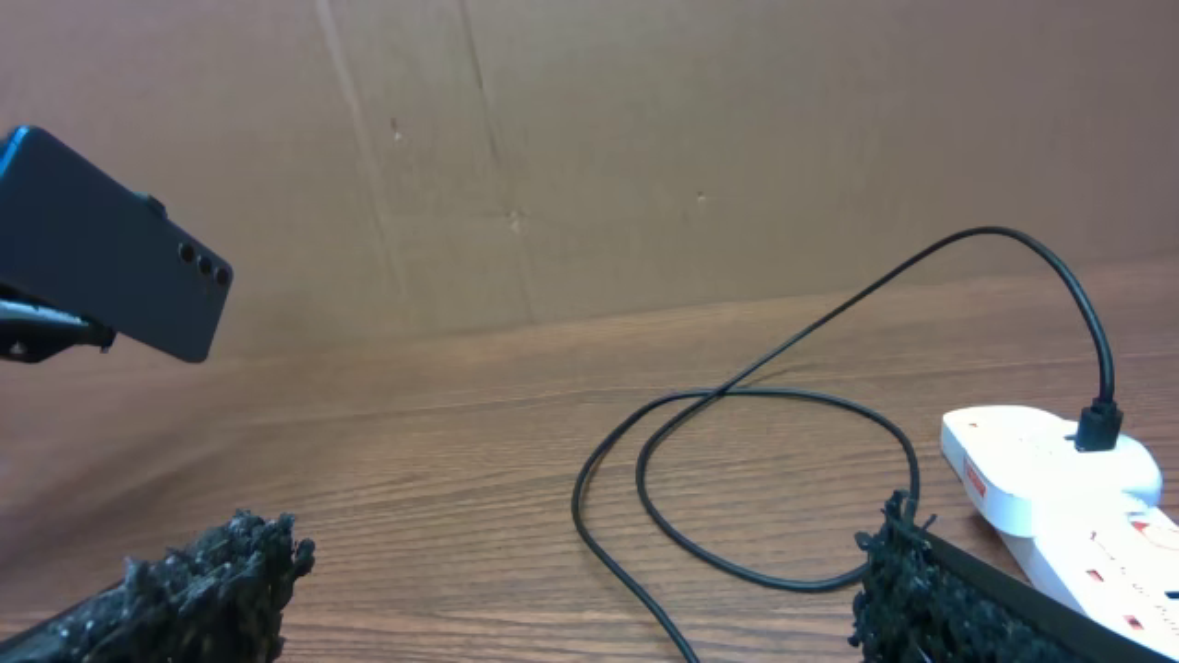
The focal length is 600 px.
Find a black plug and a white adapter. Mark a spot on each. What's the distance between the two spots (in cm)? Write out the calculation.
Black plug: pixel (1098, 426), depth ≈ 26.2 cm
White adapter: pixel (1065, 500), depth ≈ 26.0 cm
Difference across the image ≈ 3.6 cm
Depth difference = 26.2 - 26.0 = 0.2 cm
Distance = sqrt(difference across the image^2 + depth difference^2) = sqrt(3.6^2 + 0.2^2) = 3.6 cm
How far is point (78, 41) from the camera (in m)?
0.611
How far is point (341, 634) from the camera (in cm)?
32.5
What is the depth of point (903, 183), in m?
0.554
